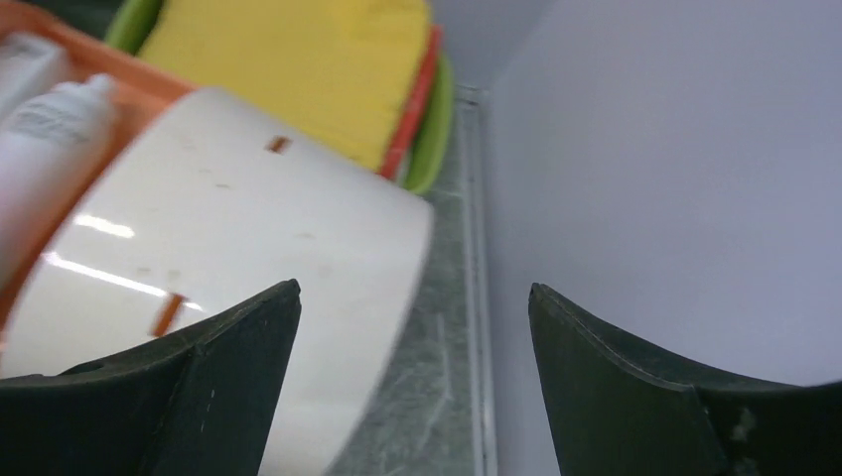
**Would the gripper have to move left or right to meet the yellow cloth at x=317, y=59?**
left

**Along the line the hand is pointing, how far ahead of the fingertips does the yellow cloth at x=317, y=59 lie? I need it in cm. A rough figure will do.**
39

